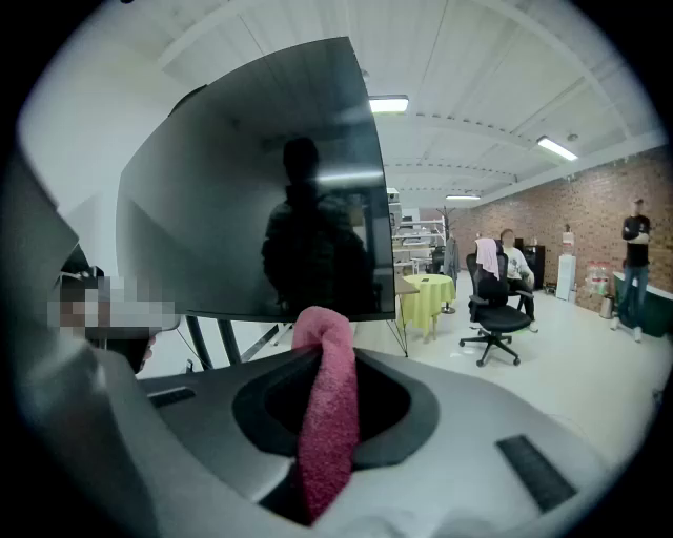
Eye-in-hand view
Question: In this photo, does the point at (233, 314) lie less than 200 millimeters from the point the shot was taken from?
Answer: No.

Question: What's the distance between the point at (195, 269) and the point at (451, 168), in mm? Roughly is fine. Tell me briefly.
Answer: 3992 millimeters

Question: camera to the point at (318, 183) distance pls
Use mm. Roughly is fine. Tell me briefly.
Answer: The point at (318, 183) sits about 252 millimeters away.

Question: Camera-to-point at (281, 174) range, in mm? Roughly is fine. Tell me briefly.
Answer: About 259 millimeters from the camera.

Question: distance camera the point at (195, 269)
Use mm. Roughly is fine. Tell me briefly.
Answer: The camera is 304 millimeters from the point at (195, 269).

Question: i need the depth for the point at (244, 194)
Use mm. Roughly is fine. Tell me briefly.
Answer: That's 272 millimeters.

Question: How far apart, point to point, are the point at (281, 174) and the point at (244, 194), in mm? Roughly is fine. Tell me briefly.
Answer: It comes to 87 millimeters.

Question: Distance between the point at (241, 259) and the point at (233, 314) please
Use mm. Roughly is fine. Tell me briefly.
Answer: That's roughly 123 millimeters.

